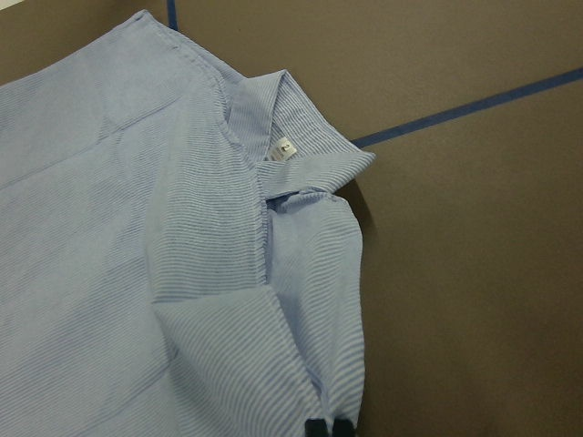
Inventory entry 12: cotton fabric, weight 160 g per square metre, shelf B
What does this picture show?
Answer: A light blue, finely striped piece of clothing lies partly folded on a brown surface marked with dark blue lines.
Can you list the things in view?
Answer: There is a light blue striped garment with a small pale label, and a brown surface with dark blue lines under it.
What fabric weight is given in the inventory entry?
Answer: 160 g per square metre
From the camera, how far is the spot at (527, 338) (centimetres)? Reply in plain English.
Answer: Depth: 26.1 centimeters.
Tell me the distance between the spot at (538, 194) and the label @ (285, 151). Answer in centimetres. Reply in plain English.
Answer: About 19.2 centimeters.
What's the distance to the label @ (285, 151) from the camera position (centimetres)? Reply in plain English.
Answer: Roughly 35.4 centimeters from the viewpoint.
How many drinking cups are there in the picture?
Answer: There are no drinking cups in view.
